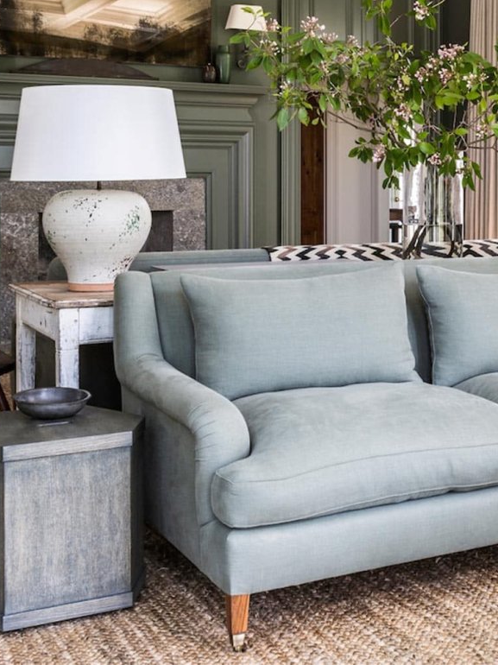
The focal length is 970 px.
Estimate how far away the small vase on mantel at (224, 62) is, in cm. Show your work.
Edge pixels: (223, 45), (223, 83)
Physical size ≈ 26.7 cm
Apparent size = 83 − 45 = 38 px
Depth = focal length × physical size ÷ apparent size = 970 × 26.7 ÷ 38 = 681.6 cm
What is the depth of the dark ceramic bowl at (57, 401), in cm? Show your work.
Edge pixels: (14, 402), (90, 397)
Physical size ≈ 18.2 cm
Apparent size = √((90 − 14)² + (402 − 397)²) = 76 px
Depth = focal length × physical size ÷ apparent size = 970 × 18.2 ÷ 76 = 232.3 cm
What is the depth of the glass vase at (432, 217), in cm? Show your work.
Edge pixels: (419, 165), (419, 258)
Physical size ≈ 32.4 cm
Apparent size = 258 − 165 = 93 px
Depth = focal length × physical size ÷ apparent size = 970 × 32.4 ÷ 93 = 337.9 cm
